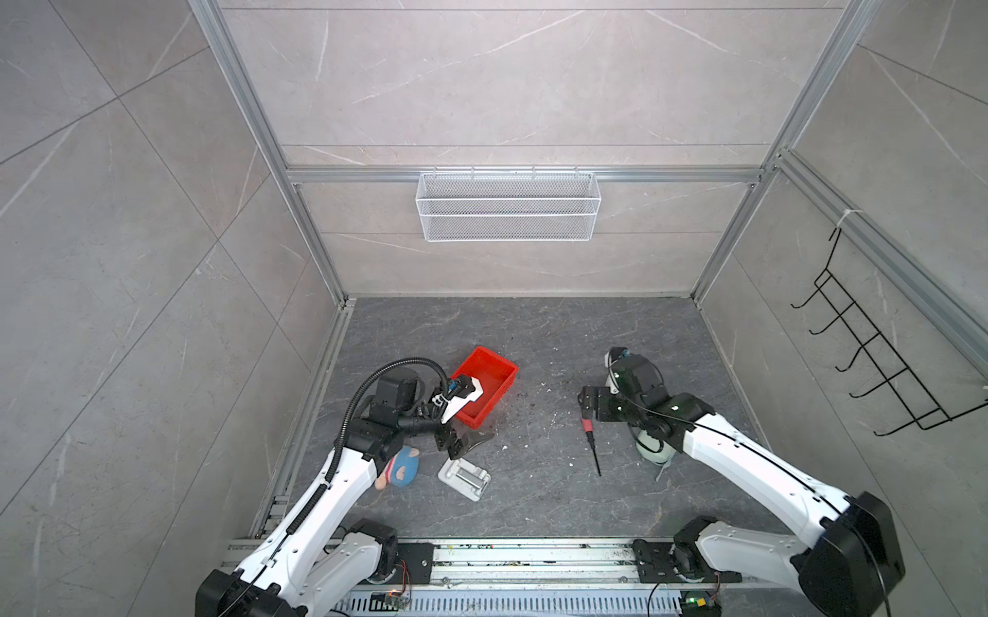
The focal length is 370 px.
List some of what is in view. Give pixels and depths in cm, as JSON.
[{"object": "white wire mesh basket", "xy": [479, 213], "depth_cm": 102.5}, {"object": "black wire hook rack", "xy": [897, 373], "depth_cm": 63.6}]
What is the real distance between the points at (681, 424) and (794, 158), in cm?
73.8
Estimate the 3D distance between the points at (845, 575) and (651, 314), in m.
0.867
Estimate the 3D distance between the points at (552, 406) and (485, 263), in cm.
48.8
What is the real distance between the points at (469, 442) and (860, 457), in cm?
75.0
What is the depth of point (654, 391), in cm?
62.5
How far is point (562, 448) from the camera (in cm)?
90.8
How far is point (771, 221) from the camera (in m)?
0.959
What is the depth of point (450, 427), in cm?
65.4
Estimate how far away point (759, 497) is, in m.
0.484
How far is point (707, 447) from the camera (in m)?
0.529
